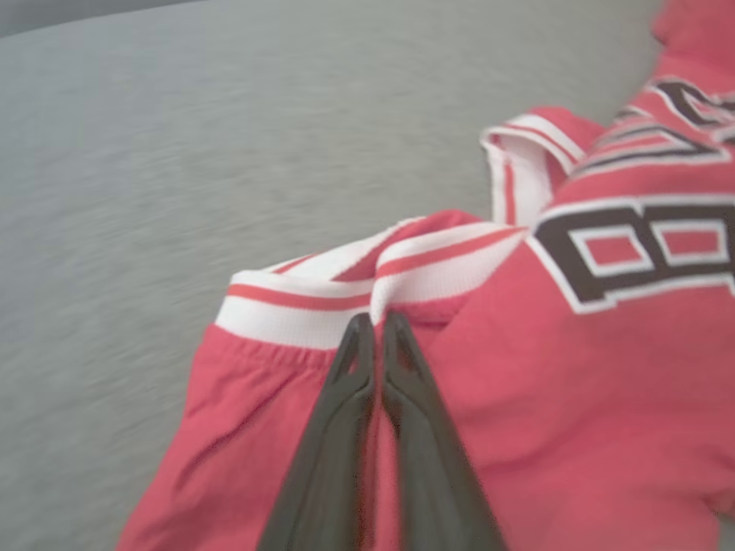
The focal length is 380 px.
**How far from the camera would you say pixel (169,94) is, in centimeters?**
15.6 cm.

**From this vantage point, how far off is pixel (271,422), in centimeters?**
9.0 cm.

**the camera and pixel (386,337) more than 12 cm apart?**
No.

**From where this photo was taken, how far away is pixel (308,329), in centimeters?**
9.8 cm.

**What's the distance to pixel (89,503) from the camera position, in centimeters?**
8.3 cm.

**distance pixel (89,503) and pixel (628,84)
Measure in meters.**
0.261 m.

